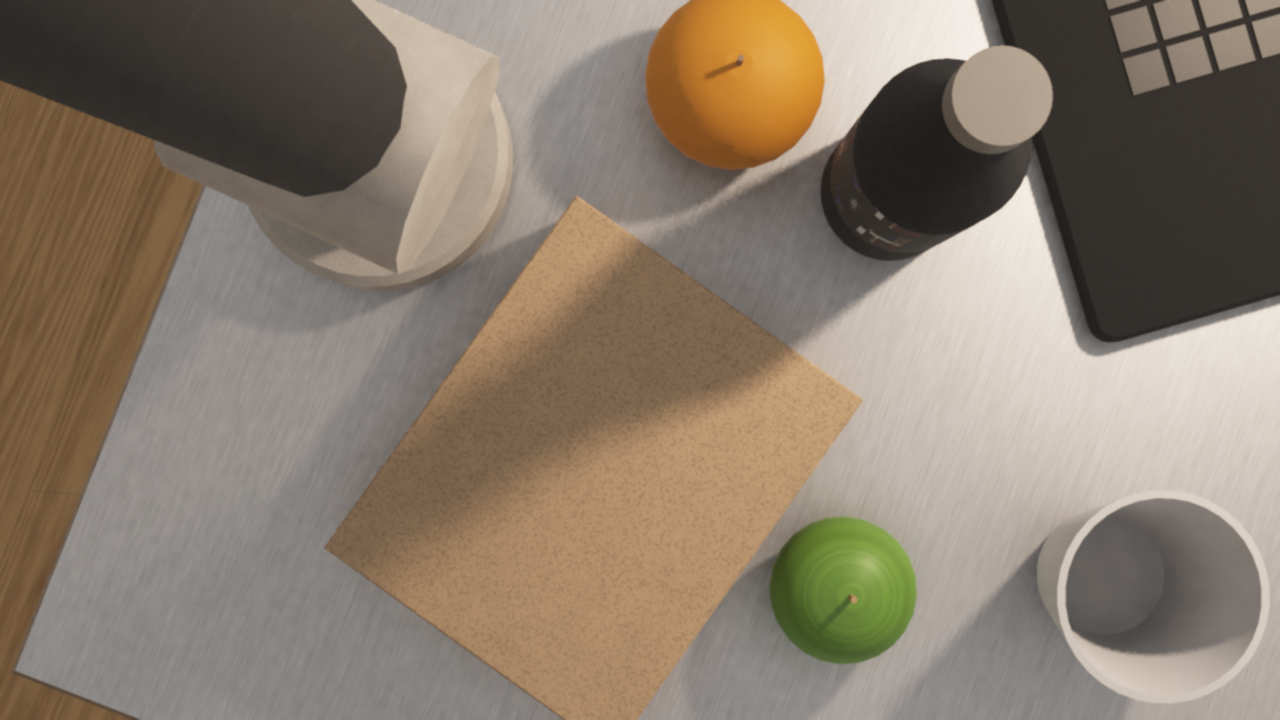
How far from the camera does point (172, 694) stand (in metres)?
0.74

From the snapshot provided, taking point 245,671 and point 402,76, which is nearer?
point 402,76

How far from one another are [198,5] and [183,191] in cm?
114.7

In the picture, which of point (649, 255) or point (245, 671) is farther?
point (245, 671)

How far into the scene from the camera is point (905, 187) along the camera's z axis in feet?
1.96

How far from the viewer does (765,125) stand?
2.266ft

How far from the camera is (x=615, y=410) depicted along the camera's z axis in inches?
27.21

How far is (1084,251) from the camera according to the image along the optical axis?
737 mm

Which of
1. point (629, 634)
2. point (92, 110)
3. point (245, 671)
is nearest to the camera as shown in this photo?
point (92, 110)

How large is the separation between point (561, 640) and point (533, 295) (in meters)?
0.14

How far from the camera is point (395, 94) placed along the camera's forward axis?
0.56 meters

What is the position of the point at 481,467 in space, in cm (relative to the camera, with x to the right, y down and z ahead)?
(-6.3, 4.3, 69.0)

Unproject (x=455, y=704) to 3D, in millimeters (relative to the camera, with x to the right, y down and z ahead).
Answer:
(-79, 147, 744)

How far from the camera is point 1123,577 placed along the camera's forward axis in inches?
29.19

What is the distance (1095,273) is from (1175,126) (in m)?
0.07

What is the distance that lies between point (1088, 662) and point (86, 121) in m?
1.06

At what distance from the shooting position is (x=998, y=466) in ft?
2.45
